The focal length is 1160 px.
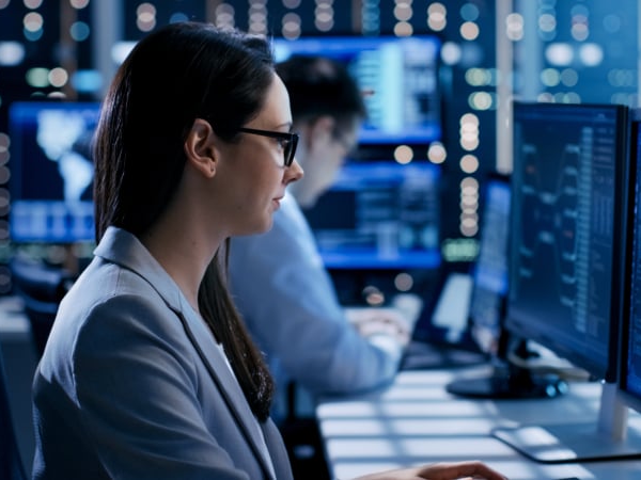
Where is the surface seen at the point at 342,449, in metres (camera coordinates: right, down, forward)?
(0.04, 0.35, 1.92)

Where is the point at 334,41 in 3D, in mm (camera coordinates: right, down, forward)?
(45, -621, 3613)

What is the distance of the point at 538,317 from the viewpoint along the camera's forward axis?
2.10 m

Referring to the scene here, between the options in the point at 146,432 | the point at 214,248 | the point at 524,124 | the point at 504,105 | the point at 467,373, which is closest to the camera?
the point at 146,432

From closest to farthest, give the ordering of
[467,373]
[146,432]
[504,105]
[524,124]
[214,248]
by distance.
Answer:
[146,432], [214,248], [524,124], [467,373], [504,105]

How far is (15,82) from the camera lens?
370 cm

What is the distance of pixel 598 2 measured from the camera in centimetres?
346

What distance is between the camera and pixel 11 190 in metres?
3.66

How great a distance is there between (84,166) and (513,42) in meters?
1.58

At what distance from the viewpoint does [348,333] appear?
249 cm

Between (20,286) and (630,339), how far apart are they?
4.78ft

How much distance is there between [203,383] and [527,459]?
2.10 feet

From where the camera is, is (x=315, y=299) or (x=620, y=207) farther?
(x=315, y=299)

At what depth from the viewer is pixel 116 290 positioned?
1369 mm

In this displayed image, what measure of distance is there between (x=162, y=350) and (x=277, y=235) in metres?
1.17

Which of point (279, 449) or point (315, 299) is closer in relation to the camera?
point (279, 449)

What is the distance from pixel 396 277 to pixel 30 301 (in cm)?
144

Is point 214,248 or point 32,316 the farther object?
point 32,316

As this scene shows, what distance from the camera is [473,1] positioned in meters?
4.40

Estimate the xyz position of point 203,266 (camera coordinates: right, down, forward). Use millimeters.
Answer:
(-156, 35, 1550)

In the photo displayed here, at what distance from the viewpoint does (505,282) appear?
2422 millimetres

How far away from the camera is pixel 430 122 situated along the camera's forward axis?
362 centimetres

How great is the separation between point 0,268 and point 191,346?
2.44 metres
